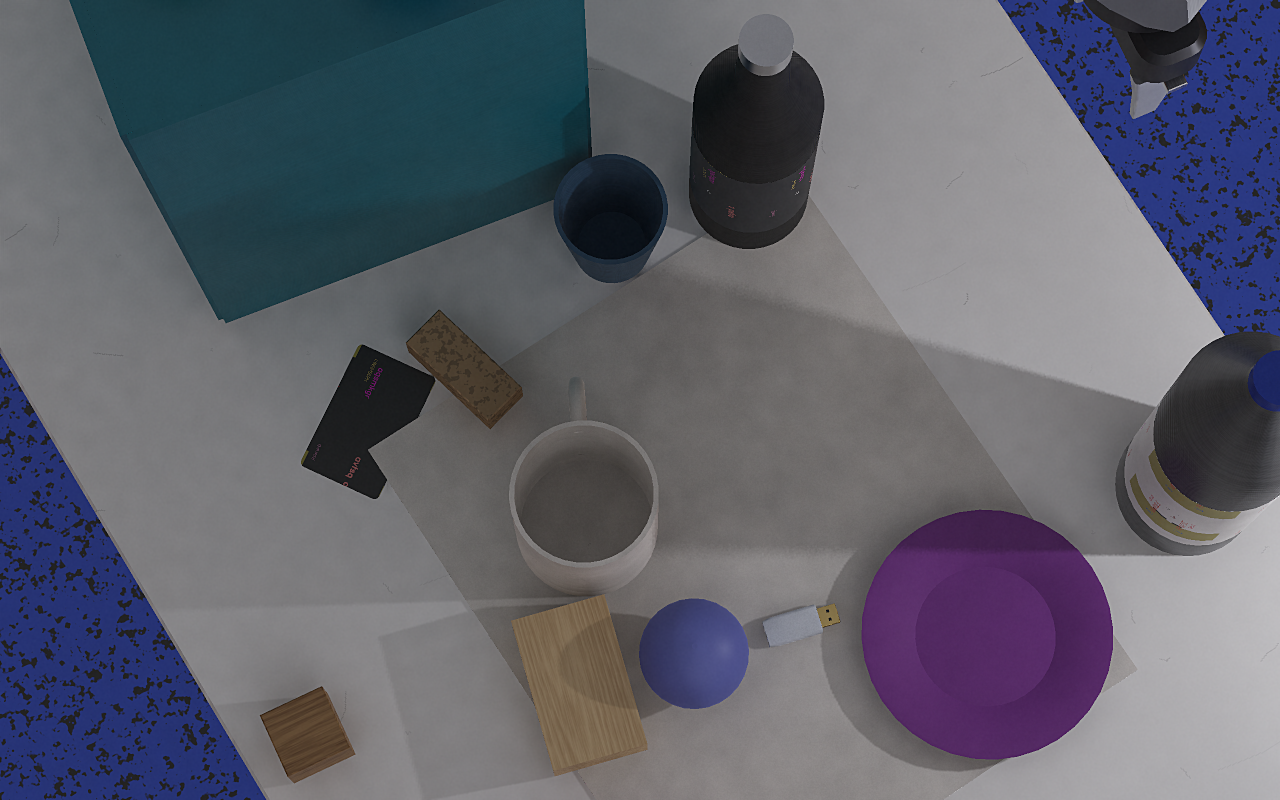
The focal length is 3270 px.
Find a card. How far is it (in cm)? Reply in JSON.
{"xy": [365, 419], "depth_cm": 204.7}
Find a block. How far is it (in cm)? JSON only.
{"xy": [579, 685], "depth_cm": 197.7}
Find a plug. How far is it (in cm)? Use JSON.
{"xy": [799, 624], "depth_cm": 201.1}
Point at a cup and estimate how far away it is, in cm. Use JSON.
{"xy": [610, 215], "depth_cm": 207.1}
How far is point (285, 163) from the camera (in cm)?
180.3
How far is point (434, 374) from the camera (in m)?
2.04
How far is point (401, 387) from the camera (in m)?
2.05
